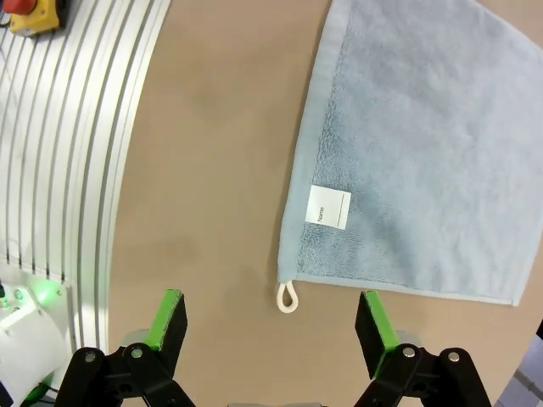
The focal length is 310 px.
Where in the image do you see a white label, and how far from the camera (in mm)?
(328, 208), 251 mm

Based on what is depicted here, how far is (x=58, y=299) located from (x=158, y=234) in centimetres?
28.1

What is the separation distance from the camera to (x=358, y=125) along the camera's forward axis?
0.241 metres

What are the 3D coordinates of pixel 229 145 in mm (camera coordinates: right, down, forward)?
(-34, -51, 234)

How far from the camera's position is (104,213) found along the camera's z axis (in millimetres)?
365

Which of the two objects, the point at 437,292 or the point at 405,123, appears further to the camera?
the point at 437,292

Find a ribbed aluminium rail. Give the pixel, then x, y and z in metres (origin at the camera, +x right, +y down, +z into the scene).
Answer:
[69,127], at (-0.274, -0.112, 0.339)

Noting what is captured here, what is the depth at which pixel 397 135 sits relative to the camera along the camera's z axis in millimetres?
246

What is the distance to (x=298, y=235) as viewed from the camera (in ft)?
0.827

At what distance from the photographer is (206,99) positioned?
22.6 cm

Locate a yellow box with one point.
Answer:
(30, 13)

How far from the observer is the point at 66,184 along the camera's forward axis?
1.163ft

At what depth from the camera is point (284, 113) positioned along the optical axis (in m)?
0.235

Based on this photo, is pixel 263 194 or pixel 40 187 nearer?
pixel 263 194

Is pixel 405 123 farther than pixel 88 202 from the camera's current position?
No

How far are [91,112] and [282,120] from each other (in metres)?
0.273

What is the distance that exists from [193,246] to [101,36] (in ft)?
1.061

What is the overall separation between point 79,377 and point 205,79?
21.7 cm

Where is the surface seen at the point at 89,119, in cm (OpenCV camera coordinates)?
(-24.1, -11.9, 34.2)

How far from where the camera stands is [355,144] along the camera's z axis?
0.244 m
